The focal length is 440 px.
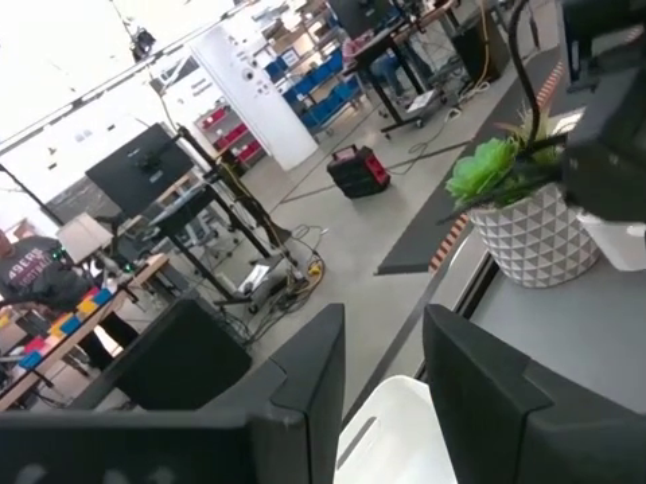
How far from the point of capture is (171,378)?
8.250 ft

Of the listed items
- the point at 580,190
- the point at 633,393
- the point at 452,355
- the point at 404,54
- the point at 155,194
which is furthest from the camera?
the point at 404,54

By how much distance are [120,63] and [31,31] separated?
0.798 metres

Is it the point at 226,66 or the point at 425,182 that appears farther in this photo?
the point at 226,66

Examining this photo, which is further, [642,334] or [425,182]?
[425,182]

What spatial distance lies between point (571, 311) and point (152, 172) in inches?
123.95

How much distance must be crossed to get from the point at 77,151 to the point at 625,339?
5.236 meters

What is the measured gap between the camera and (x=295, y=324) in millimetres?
2884

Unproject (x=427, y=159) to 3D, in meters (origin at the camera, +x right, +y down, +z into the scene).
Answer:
(0.885, -0.699, 3.654)

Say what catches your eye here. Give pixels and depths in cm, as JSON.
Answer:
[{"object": "white basket", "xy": [385, 420], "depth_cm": 41.5}]

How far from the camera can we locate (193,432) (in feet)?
0.115

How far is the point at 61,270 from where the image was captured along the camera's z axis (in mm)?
3113

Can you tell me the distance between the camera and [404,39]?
13.965 feet

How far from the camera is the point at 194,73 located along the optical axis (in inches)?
203.07

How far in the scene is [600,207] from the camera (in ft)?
0.862

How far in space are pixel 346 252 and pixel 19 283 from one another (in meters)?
2.245

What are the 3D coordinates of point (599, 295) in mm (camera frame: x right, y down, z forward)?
(314, 60, 475)

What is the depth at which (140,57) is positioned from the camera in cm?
481.4
